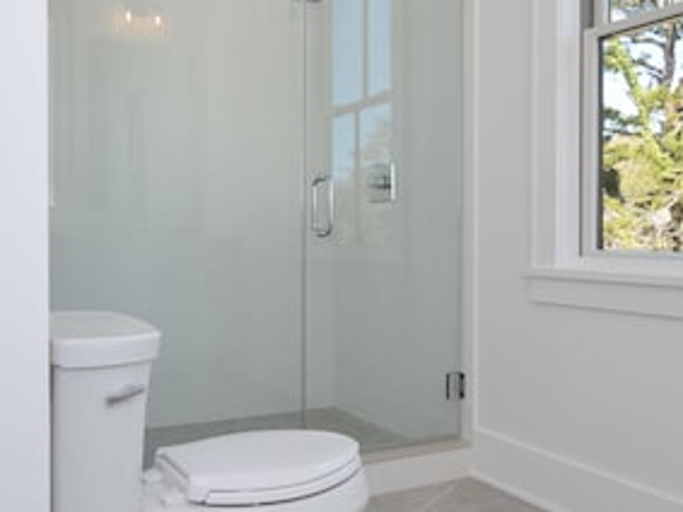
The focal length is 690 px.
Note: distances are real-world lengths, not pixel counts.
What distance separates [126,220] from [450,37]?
1.43 meters

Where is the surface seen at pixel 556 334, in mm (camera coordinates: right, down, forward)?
(671, 251, 2393)

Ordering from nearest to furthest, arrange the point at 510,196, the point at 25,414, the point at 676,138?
the point at 25,414
the point at 676,138
the point at 510,196

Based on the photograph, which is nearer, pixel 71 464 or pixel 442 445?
pixel 71 464

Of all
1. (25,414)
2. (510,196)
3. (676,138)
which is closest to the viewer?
(25,414)

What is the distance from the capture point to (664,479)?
6.84ft

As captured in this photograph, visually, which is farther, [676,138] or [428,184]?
[428,184]

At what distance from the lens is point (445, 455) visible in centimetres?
261

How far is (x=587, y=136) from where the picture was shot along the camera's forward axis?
237 cm

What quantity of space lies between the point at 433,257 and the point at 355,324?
15.6 inches

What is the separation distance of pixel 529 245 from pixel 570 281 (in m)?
0.20

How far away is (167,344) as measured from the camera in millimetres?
2303

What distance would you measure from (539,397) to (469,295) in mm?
453

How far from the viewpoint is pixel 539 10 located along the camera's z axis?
2.42 meters

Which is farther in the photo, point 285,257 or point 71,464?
point 285,257

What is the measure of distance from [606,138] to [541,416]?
923mm

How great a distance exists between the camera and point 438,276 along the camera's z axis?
8.99ft

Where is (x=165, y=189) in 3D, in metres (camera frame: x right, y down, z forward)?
(-0.61, -0.23, 2.27)

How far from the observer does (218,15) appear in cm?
237

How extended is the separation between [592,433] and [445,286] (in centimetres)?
73

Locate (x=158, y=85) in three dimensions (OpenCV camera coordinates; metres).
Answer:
(-0.62, -0.57, 2.24)

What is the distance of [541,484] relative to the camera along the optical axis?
241 centimetres

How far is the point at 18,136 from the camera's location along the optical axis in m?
0.94
